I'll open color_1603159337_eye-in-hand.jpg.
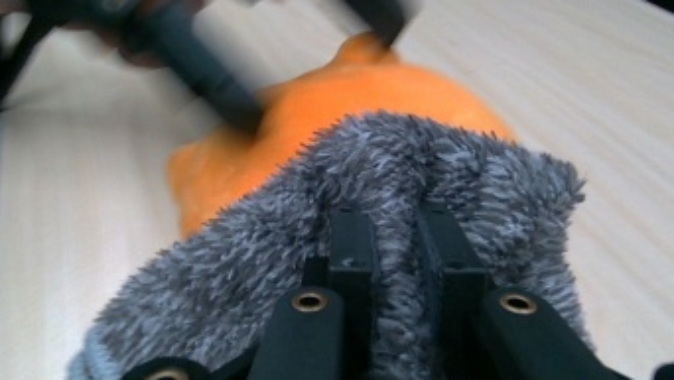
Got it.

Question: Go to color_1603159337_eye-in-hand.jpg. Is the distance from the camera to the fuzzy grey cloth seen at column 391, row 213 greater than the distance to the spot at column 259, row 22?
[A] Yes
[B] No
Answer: B

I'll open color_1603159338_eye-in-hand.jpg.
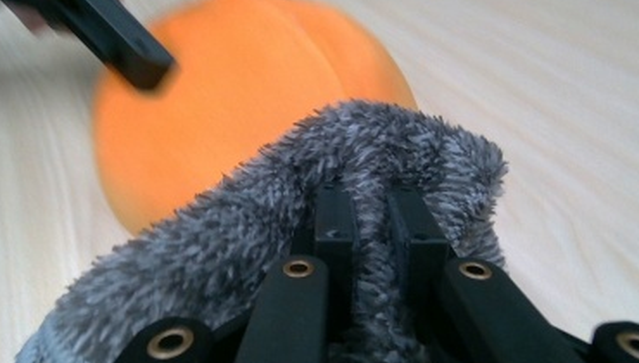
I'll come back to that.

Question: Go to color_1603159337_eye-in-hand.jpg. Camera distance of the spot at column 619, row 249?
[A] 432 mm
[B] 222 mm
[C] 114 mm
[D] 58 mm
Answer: B

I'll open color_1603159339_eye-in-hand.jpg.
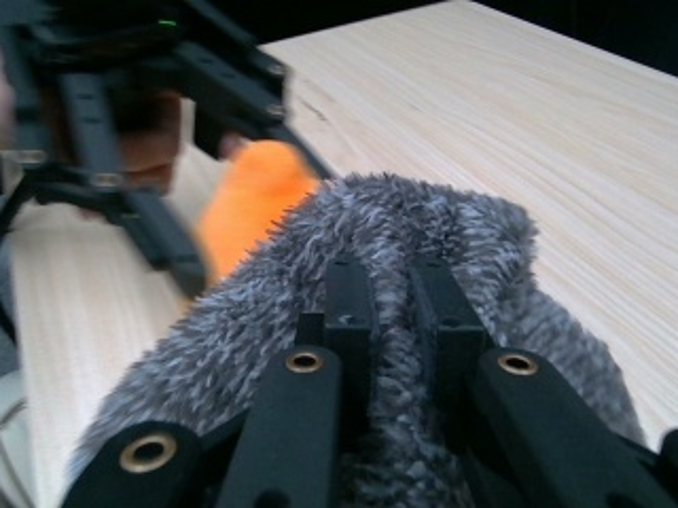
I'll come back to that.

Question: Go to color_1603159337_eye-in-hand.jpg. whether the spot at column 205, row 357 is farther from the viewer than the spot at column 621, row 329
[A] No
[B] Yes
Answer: A

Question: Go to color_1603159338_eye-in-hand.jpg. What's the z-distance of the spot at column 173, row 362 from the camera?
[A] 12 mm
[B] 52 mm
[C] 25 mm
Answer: B

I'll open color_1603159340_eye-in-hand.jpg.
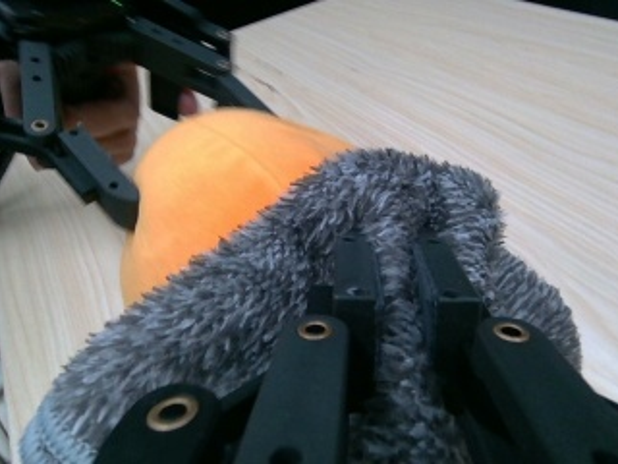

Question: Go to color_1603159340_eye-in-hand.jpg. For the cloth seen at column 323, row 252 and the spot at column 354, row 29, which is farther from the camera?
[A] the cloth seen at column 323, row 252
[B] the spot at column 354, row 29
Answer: B

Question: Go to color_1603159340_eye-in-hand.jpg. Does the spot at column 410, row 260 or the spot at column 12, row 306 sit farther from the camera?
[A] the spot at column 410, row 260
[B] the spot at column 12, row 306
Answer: B

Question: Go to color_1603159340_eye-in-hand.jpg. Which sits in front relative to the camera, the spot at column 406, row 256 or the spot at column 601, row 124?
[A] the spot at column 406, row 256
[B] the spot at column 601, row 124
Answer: A

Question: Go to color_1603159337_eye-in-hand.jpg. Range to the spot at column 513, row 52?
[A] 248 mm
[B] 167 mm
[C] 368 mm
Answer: C

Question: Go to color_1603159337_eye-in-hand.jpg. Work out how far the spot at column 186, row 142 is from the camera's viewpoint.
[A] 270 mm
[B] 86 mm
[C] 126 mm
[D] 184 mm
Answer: A

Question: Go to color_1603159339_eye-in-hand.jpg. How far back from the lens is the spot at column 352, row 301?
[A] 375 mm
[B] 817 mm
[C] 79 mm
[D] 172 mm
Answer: C

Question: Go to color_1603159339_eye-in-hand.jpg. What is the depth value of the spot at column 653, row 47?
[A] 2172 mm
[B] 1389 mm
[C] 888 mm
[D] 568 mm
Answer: B

